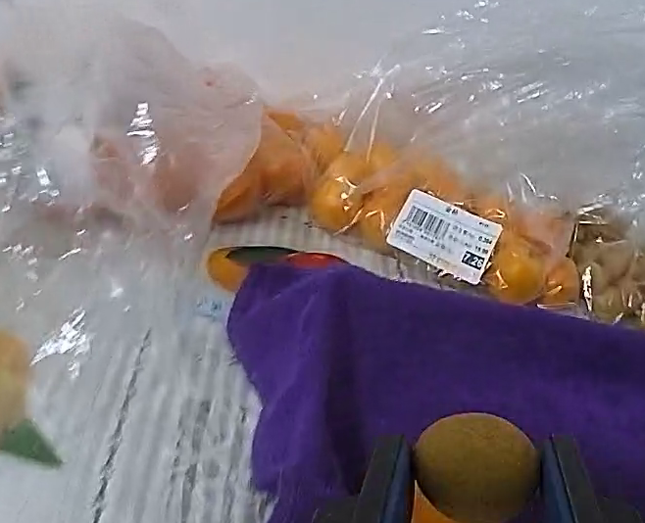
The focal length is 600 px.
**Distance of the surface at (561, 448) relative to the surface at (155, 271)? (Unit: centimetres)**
22 cm

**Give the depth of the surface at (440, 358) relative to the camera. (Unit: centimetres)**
27 cm

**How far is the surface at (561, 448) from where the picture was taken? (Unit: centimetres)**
10 cm

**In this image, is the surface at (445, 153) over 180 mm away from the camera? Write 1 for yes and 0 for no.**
1

